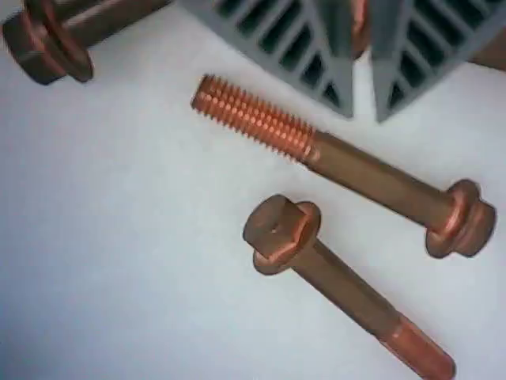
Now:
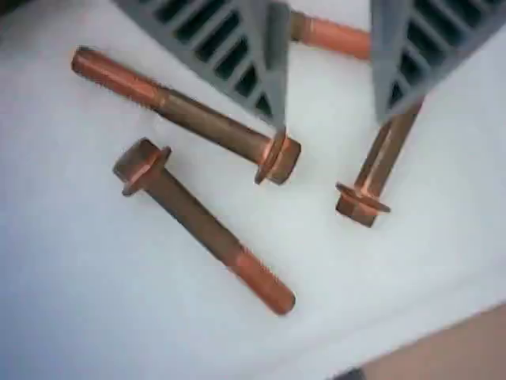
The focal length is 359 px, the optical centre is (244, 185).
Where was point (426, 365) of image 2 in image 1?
out of view
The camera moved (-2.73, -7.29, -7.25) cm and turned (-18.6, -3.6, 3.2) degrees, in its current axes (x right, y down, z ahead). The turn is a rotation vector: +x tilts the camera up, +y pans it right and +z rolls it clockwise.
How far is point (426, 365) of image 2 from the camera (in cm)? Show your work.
In image 1: out of view, so can't triangulate
Depth ≈ 22.8 cm
